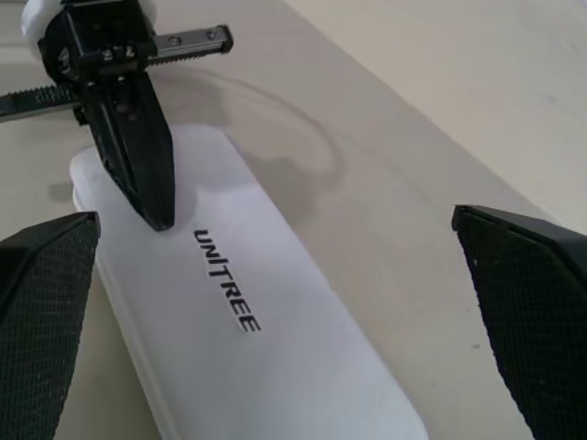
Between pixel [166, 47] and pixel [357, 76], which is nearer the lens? Pixel [166, 47]
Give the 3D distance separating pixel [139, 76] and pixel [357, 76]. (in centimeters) Around 22.8cm
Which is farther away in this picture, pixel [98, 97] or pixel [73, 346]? Pixel [98, 97]
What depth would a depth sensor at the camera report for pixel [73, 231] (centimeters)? Around 8.7cm
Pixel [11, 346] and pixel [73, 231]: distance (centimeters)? Around 2.9cm
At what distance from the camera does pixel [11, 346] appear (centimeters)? Around 6.2cm
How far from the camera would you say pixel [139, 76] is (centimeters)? Around 23.1cm
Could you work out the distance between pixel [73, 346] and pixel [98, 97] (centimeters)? Around 16.0cm
